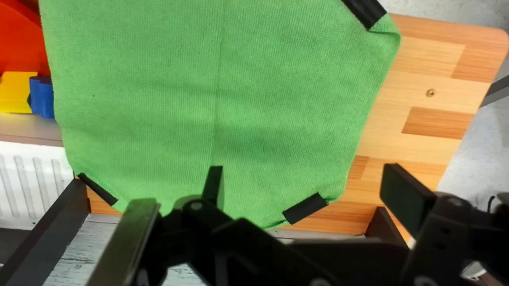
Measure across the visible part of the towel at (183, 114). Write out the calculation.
Physical span ≈ 30.8 cm
Edges: (55, 114), (368, 114)
Apparent span = 368 - 55 = 313 px
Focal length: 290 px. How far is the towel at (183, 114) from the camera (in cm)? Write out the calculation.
Distance = focal length * physical span / apparent span = 290 * 30.8 / 313 = 28.5 cm
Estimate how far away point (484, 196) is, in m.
1.053
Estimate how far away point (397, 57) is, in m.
0.263
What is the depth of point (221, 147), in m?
0.301
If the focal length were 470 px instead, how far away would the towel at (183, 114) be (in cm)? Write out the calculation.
Distance = focal length * physical span / apparent span = 470 * 30.8 / 313 = 46.2 cm
